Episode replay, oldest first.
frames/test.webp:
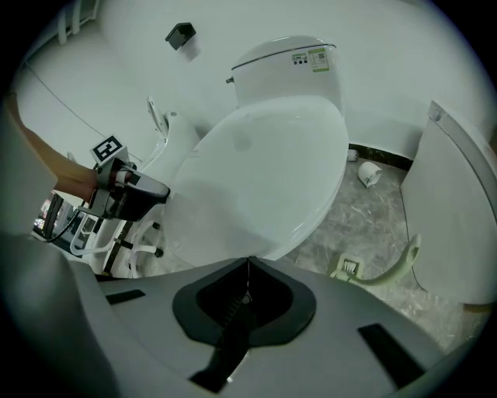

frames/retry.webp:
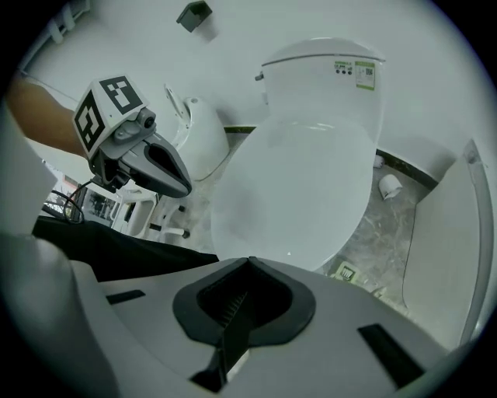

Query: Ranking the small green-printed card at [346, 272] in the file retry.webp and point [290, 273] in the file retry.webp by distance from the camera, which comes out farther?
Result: The small green-printed card at [346, 272] in the file retry.webp
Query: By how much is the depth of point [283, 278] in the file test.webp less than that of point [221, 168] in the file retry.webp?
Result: 1014 millimetres
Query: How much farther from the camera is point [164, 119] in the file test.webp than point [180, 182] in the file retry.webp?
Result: 520 millimetres
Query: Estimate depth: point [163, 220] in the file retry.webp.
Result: 965 millimetres
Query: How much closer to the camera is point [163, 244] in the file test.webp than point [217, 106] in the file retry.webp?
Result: 221 millimetres
